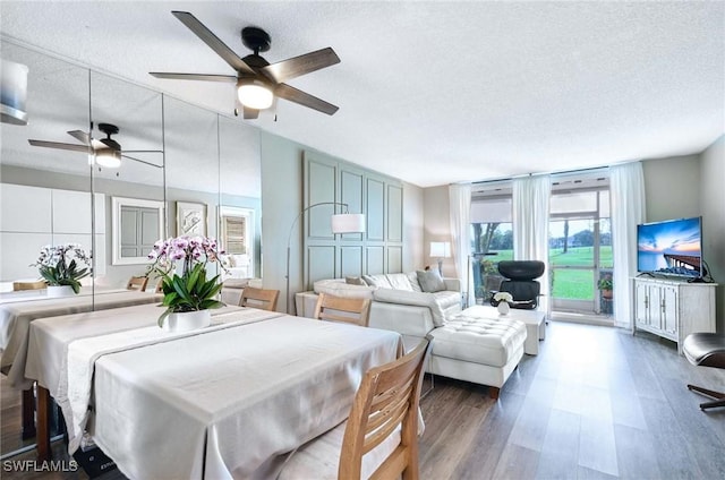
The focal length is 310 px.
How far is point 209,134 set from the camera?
114 inches

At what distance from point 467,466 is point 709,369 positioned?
3.12m

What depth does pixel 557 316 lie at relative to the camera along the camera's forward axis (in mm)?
5297

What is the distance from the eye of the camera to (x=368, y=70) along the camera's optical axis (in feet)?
7.32

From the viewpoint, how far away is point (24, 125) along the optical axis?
1835mm

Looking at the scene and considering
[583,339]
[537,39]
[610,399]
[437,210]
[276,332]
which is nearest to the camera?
[276,332]

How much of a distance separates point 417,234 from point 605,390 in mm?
4186

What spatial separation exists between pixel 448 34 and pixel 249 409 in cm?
212

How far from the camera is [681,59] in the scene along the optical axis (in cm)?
209

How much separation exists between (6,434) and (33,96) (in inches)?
82.5

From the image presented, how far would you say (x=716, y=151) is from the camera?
3.70 m

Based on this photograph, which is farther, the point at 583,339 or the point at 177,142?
the point at 583,339

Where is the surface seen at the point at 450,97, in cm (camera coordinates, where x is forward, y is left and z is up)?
(265, -75, 122)

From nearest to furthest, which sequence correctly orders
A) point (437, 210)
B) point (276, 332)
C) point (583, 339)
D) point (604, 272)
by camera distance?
point (276, 332), point (583, 339), point (604, 272), point (437, 210)

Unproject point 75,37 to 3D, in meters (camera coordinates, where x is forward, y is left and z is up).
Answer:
(1.86, 1.72, 1.21)

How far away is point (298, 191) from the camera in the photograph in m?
3.84

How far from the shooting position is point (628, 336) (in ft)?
13.9

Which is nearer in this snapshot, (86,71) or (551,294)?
(86,71)

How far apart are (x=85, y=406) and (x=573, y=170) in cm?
625

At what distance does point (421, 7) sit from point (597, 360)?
12.4 feet

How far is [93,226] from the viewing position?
2.14 metres

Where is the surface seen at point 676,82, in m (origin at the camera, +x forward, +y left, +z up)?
(2.38, -2.42, 1.22)

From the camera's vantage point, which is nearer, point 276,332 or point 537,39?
point 276,332
